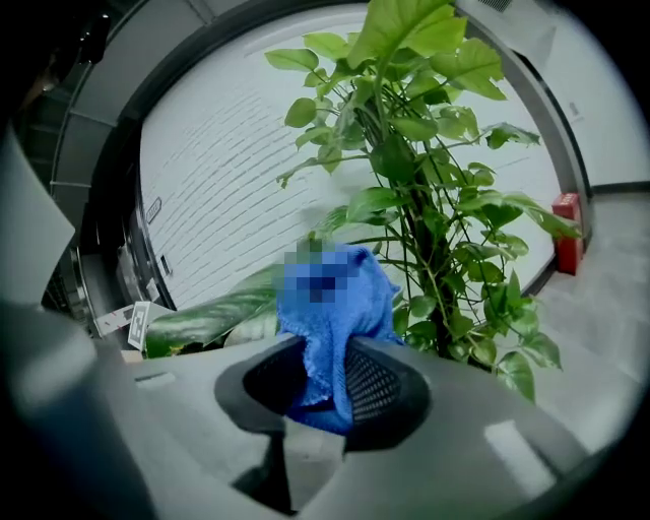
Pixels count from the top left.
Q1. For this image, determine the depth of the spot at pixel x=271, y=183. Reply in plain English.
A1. About 68.1 cm from the camera.

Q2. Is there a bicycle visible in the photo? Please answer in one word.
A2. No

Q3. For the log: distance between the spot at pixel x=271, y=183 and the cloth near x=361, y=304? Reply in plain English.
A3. Just about 76.6 cm.

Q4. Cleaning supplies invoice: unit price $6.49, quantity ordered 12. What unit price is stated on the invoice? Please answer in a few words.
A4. $6.49

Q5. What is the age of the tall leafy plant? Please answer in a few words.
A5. The photo cannot tell

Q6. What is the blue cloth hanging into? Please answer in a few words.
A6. A dark, mesh-lined opening

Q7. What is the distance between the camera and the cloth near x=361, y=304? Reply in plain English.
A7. About 9.9 cm from the camera.

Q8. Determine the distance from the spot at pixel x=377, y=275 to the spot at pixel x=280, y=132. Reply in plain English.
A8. Roughly 88.9 cm in a straight line.

